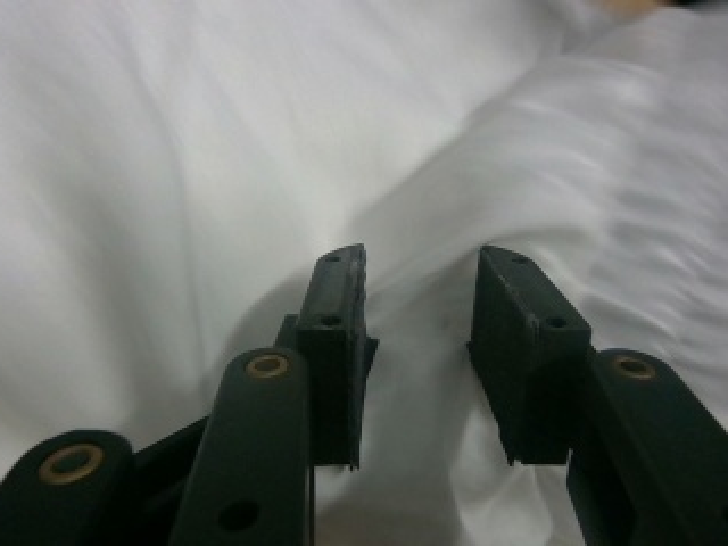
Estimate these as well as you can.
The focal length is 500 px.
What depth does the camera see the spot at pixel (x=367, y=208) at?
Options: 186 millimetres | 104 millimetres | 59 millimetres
186 millimetres
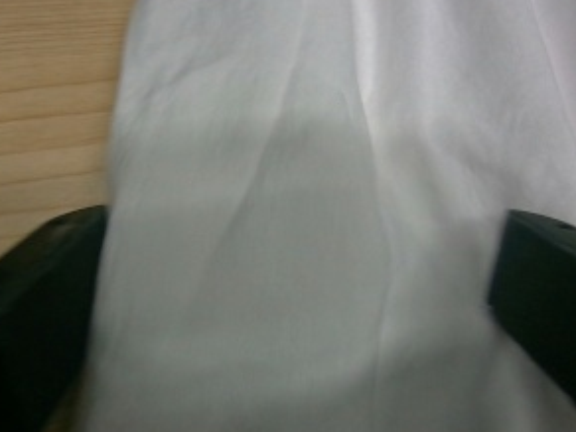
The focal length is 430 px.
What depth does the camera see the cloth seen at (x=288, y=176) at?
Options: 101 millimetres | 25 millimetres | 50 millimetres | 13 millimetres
101 millimetres
